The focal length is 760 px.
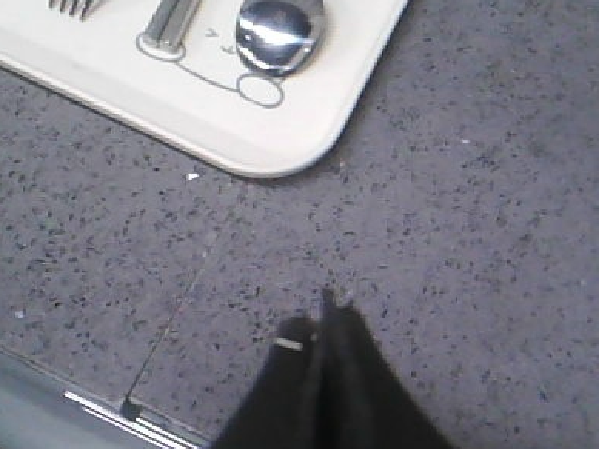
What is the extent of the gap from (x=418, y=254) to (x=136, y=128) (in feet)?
0.404

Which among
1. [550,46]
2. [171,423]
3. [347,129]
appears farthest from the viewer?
[550,46]

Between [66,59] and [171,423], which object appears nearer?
[171,423]

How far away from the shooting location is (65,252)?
28.5 centimetres

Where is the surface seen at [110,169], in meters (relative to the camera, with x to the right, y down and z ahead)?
(-0.074, -0.022, 0.298)

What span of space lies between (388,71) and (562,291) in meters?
0.114

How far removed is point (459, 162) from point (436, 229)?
32mm

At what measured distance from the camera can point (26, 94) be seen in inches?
12.04

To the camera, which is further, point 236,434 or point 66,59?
point 66,59

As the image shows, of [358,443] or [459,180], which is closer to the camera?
[358,443]

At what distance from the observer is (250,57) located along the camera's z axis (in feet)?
1.032

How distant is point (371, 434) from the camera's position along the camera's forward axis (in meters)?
0.081

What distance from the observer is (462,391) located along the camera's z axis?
0.277 m

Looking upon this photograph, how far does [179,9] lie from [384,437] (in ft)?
0.899

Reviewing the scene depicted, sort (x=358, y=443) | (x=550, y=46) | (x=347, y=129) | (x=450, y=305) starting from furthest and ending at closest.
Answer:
(x=550, y=46) → (x=347, y=129) → (x=450, y=305) → (x=358, y=443)

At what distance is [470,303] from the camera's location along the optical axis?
288 millimetres

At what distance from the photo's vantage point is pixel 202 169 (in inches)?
11.84

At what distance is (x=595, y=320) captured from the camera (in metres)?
0.289

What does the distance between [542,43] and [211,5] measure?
0.148 metres

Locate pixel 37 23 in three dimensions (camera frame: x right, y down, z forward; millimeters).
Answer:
(-110, -85, 316)

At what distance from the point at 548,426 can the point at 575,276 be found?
0.058 metres

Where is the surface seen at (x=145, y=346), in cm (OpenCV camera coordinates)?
(-5.4, 4.3, 27.4)

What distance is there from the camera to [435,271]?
292 mm
